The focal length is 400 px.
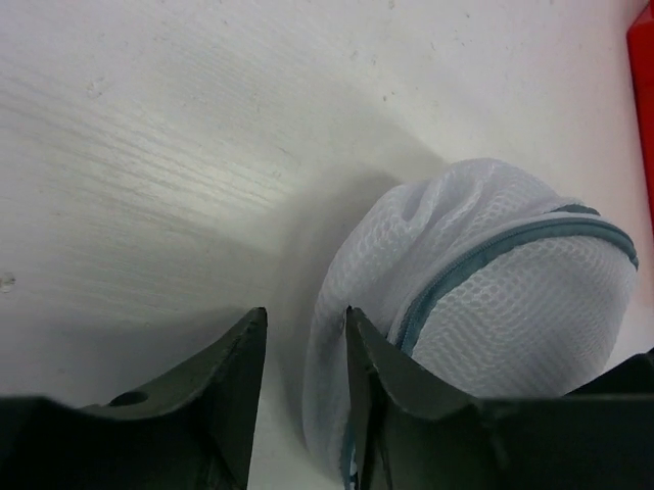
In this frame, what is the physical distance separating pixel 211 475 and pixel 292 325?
0.304 ft

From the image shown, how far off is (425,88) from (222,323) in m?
0.155

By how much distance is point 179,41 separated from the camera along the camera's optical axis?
0.427 feet

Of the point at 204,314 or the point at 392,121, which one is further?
the point at 392,121

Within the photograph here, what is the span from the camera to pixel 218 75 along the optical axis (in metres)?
0.139

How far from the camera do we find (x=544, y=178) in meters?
0.301

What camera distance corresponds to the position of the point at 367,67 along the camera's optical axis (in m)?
0.182

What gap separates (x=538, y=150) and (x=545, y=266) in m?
0.187

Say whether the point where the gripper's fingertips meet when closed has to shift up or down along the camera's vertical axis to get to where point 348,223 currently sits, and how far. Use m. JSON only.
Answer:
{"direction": "up", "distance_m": 0.036}

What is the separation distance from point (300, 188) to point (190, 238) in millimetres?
50

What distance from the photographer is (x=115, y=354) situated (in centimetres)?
12.6

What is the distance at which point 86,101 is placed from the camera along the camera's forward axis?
116 mm

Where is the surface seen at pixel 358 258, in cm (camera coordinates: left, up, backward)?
(-0.9, -0.4, -14.7)

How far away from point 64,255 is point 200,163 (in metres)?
0.051

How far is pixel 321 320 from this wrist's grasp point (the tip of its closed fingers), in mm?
6

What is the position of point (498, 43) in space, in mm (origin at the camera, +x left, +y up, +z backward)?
(-103, 129, -248)

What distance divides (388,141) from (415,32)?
0.195 ft

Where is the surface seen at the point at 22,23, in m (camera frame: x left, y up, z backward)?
(0.083, 0.060, -0.106)

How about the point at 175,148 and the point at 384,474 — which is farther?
the point at 175,148

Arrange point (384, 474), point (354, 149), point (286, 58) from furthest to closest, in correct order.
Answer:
point (354, 149)
point (286, 58)
point (384, 474)

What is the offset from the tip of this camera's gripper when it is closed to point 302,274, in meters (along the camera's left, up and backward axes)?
(0.005, 0.014, -0.020)

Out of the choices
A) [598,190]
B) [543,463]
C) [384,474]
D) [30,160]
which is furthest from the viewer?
[598,190]

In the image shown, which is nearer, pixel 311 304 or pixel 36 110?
pixel 36 110

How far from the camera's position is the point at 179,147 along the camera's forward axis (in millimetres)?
133

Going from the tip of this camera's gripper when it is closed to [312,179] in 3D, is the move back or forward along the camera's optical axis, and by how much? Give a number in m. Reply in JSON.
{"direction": "forward", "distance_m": 0.019}

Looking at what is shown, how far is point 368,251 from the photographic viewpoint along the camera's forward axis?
147 mm

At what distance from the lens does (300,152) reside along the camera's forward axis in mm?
163
